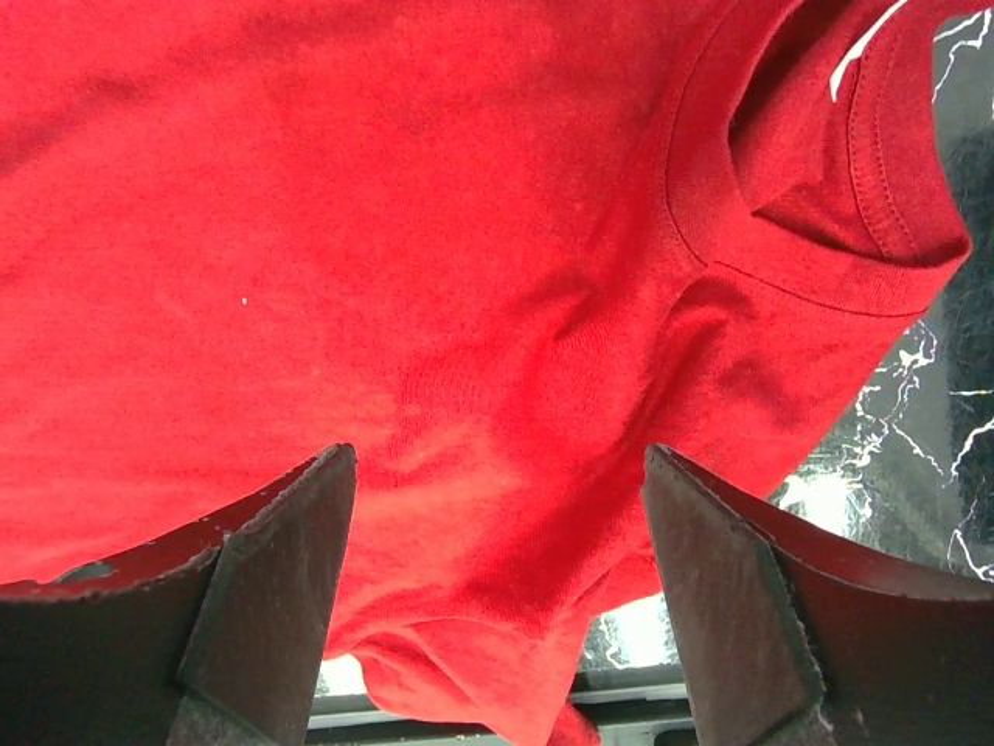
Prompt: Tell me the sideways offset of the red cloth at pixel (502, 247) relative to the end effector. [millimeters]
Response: 2 mm right

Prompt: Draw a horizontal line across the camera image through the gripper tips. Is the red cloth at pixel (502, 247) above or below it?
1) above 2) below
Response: 1

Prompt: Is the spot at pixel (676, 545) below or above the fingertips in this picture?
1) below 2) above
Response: 1

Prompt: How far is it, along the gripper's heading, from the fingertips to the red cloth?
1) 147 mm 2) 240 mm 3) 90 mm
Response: 3

